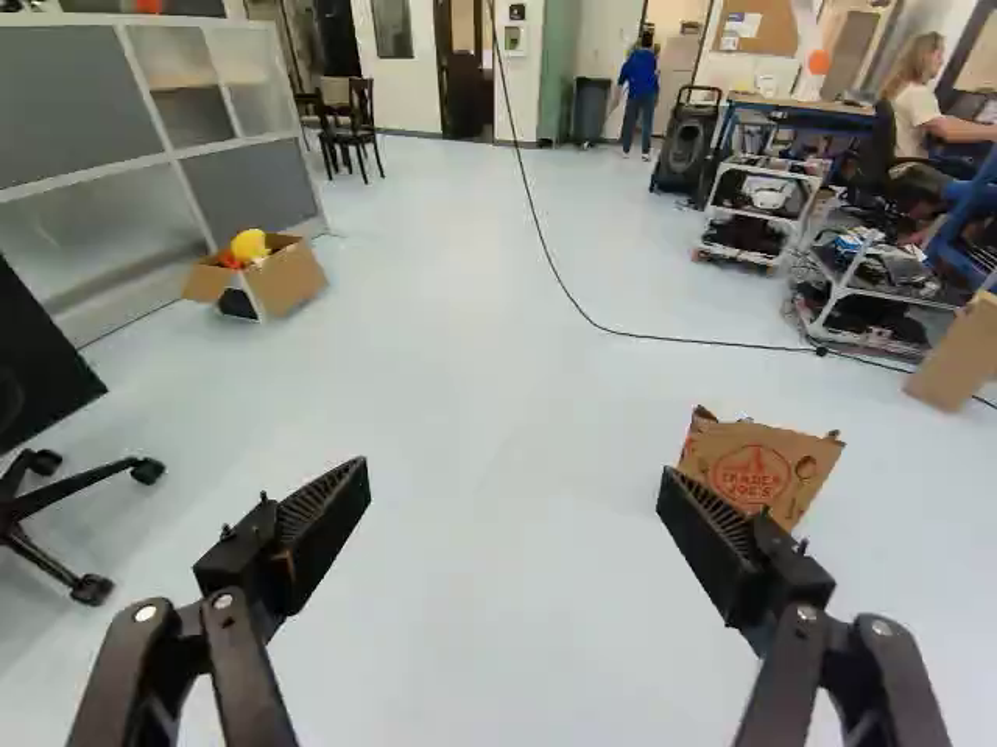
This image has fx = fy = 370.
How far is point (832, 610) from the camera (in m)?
0.922
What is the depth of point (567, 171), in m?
4.688
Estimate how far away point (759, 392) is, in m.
1.552
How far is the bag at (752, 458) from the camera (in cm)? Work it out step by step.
Physical span ≈ 36.0 cm
Opposite edges: (687, 433), (822, 485)
Span in pixels = √((822 - 687)² + (485 - 433)²) = 145 px
Depth = focal length · physical span / span in pixels = 370 · 36.0 / 145 = 91.9 cm
